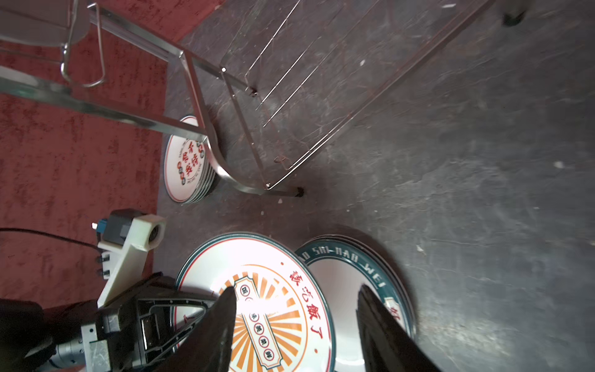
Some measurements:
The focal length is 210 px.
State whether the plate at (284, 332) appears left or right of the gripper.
Left.
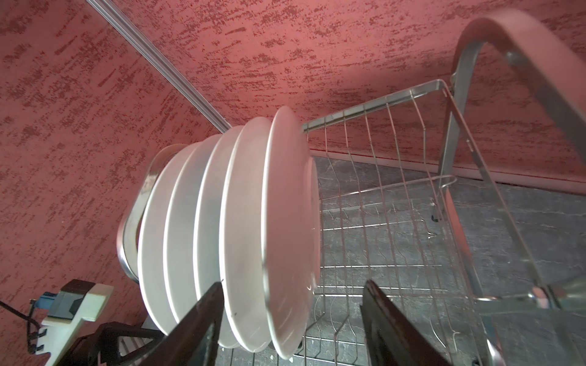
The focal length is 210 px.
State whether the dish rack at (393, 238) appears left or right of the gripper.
Right.
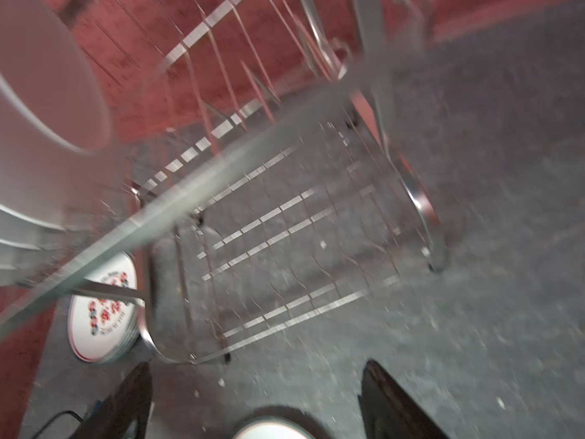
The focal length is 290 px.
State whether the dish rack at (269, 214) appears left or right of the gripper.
Right.
